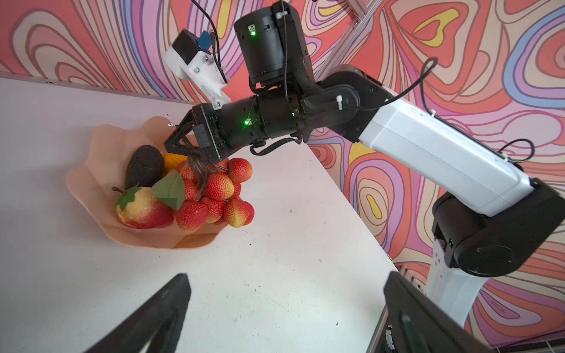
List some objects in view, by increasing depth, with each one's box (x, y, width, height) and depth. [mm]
1. pink scalloped bowl: [66, 116, 159, 133]; 317 mm
2. dark avocado: [125, 145, 39, 44]; 328 mm

